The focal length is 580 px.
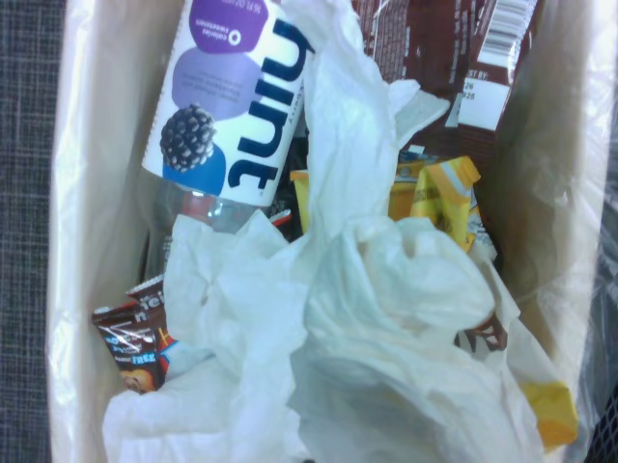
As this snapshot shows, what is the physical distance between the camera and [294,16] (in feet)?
0.55
